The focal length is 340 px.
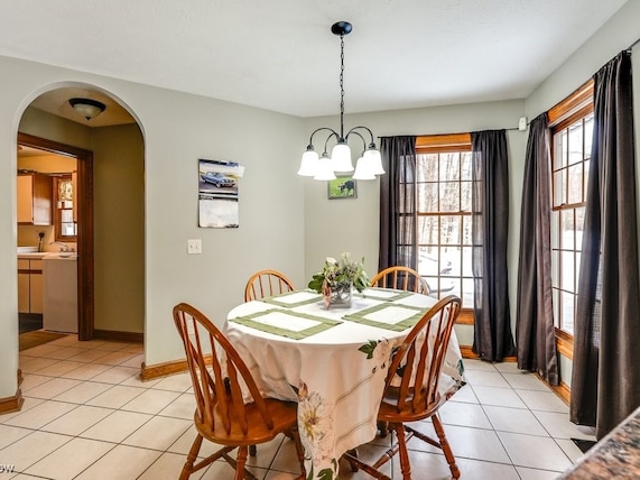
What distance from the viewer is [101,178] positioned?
387cm

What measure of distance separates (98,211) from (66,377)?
1.83 meters

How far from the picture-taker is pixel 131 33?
215cm

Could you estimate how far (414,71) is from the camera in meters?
2.72

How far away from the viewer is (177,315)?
1438mm

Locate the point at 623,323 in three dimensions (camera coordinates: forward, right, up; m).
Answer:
(1.88, 1.61, -0.44)

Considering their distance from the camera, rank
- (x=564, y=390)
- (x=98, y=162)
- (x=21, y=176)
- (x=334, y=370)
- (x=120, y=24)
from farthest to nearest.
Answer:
(x=21, y=176) → (x=98, y=162) → (x=564, y=390) → (x=120, y=24) → (x=334, y=370)

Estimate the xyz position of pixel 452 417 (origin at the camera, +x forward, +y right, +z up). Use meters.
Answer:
(2.35, 0.89, -1.20)

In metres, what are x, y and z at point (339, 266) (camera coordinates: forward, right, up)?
(2.08, 0.11, -0.16)

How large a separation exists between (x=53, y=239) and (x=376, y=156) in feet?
18.3

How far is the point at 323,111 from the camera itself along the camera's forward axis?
3594 millimetres

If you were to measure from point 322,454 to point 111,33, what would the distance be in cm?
265

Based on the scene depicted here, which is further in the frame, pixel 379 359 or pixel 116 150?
pixel 116 150

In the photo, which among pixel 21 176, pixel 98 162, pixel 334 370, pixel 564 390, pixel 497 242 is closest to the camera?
pixel 334 370

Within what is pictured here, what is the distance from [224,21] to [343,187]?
1.95 m

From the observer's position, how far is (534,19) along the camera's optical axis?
2067mm

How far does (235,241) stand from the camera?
3.33m

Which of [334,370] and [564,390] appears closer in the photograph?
[334,370]

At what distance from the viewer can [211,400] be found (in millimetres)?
1560

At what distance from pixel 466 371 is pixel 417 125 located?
2.39m

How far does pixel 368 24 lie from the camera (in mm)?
2083

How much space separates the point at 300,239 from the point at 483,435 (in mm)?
2374

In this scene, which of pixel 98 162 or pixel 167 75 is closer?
pixel 167 75
